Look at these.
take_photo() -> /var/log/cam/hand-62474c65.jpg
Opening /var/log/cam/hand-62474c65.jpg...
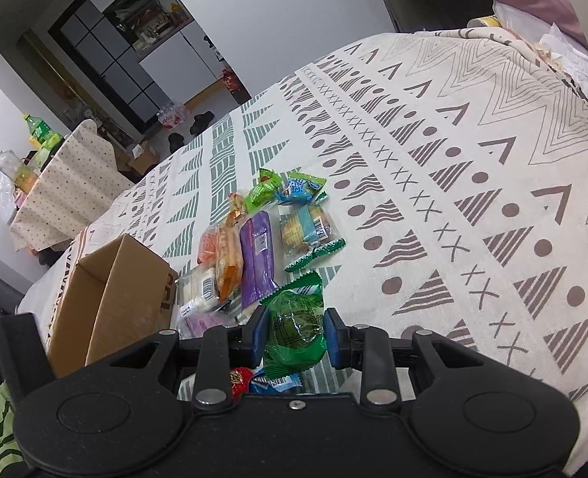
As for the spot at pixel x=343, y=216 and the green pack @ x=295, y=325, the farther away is the spot at pixel x=343, y=216.
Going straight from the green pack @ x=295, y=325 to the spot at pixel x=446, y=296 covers 0.120 m.
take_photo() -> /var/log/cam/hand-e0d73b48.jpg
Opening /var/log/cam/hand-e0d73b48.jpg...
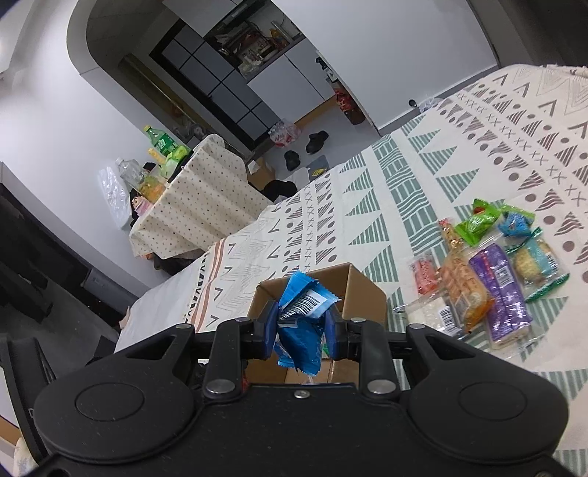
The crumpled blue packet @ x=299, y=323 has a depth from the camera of 0.128 m.
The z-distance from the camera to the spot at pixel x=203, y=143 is 0.965 m.
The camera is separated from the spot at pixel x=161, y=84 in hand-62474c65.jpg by 2.220 m.
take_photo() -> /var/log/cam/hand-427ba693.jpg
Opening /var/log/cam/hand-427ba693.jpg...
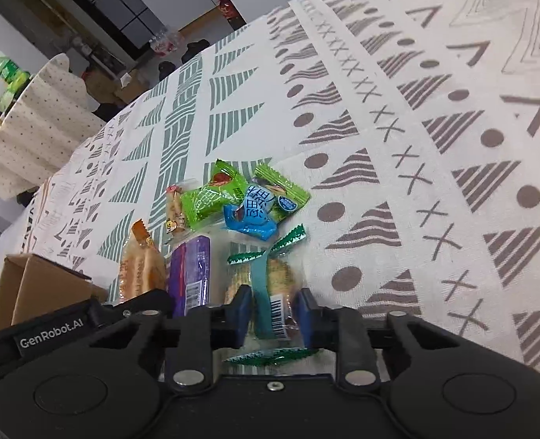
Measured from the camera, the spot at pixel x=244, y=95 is 0.302 m away.
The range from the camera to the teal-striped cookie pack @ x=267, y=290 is 0.138 m.
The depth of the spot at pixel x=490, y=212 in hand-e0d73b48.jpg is 0.271 m.
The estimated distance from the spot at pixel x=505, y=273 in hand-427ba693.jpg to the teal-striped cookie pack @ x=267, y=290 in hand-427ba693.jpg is 0.121 m.
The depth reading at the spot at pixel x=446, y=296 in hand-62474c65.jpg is 0.184 m.
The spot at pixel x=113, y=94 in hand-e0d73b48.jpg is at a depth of 1.326 m.
